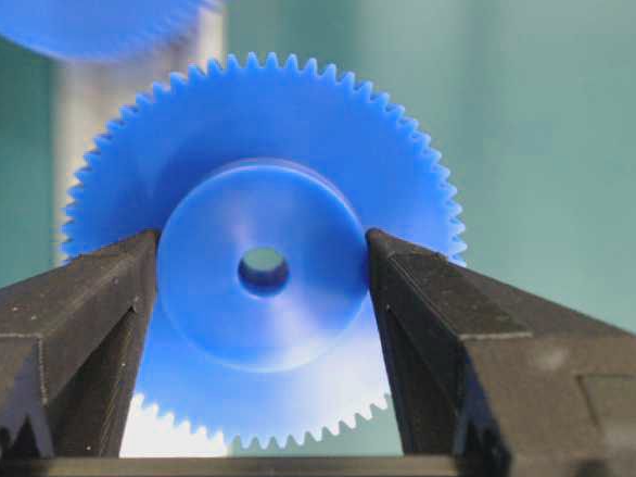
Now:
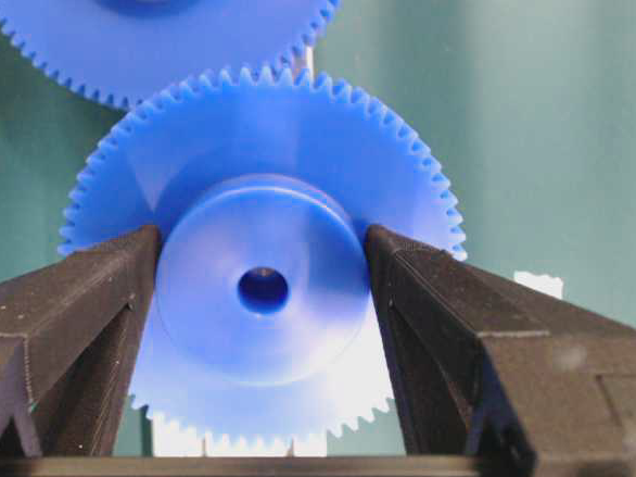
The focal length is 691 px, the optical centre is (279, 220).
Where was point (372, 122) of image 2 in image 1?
moved
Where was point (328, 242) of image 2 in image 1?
moved
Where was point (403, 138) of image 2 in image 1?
moved
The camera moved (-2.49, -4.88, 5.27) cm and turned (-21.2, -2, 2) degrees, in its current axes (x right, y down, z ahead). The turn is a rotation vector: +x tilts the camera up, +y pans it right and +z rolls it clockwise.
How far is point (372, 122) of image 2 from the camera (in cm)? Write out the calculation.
In image 1: it moved, so can't triangulate
Depth ≈ 15.1 cm
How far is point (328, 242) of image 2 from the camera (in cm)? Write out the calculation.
In image 1: it moved, so can't triangulate
Depth ≈ 14.3 cm
